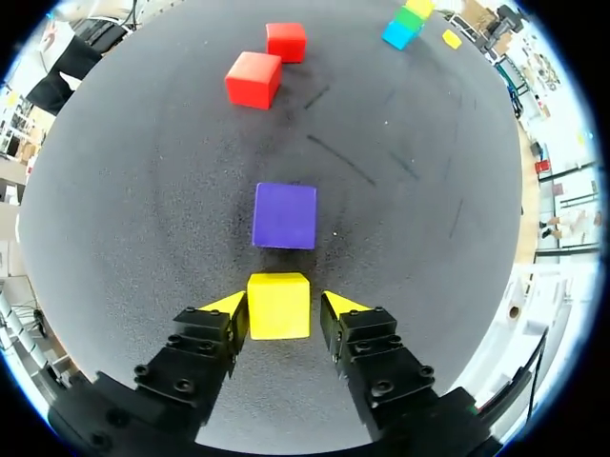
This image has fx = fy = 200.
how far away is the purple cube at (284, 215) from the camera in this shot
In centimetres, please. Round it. About 9 centimetres from the camera.
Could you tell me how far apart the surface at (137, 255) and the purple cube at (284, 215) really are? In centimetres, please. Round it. That's roughly 11 centimetres.
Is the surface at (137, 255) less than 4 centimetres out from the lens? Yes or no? No.
